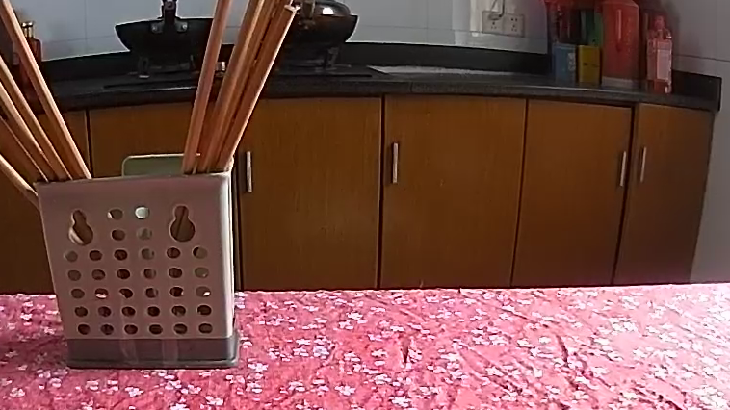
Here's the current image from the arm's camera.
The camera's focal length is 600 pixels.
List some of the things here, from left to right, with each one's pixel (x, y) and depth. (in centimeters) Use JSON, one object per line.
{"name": "brown wooden cabinet", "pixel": [308, 185], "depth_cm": 157.2}
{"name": "brown wooden cabinet", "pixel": [452, 166], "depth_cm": 158.0}
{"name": "brown wooden cabinet", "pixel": [576, 155], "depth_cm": 158.5}
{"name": "brown wooden cabinet", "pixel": [668, 165], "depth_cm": 160.9}

